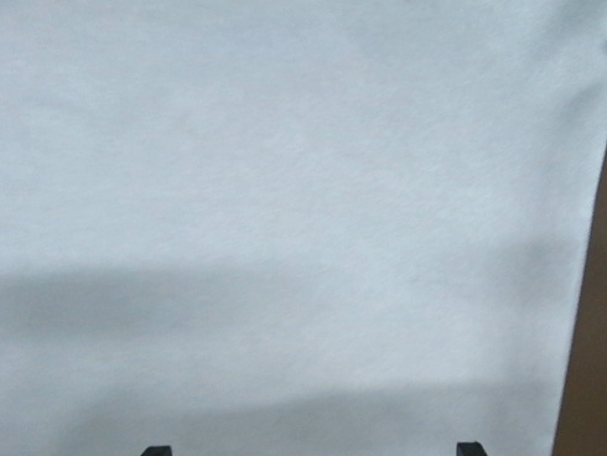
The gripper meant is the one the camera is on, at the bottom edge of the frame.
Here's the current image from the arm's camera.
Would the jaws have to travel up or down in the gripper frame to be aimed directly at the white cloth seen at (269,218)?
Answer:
up
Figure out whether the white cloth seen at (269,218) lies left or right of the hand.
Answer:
left
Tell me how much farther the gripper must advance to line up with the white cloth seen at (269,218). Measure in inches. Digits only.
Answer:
2.6
